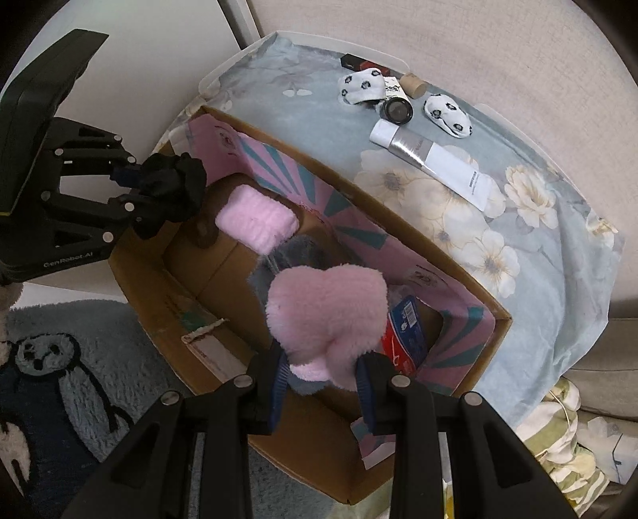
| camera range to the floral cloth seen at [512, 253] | 21.6 cm |
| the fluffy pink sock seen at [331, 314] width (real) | 5.1 cm |
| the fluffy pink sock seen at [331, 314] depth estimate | 9.9 cm |
